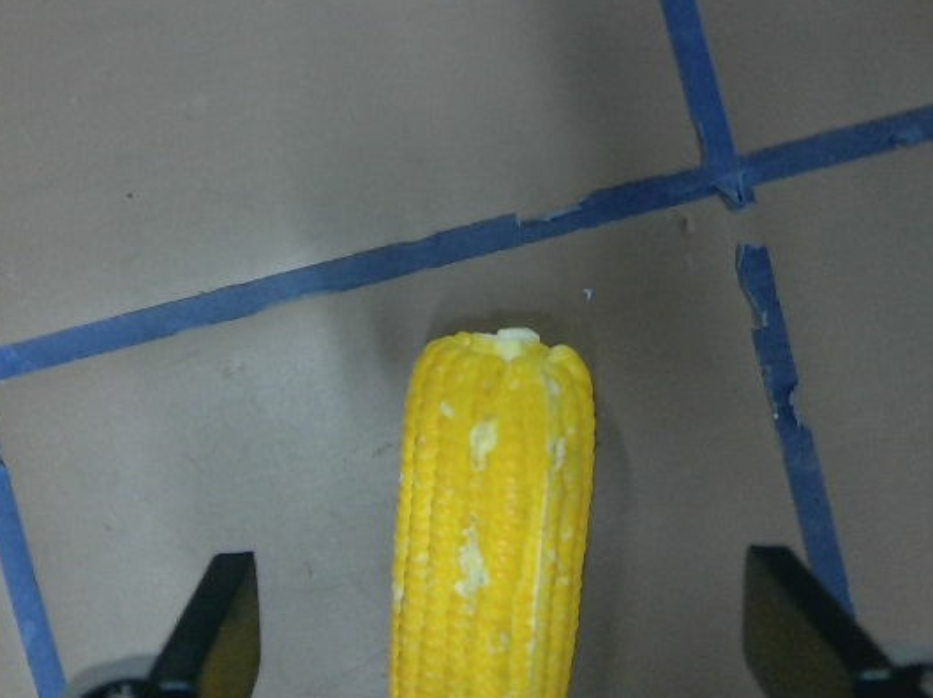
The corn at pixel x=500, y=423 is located 4 cm from the end effector's fingertips.
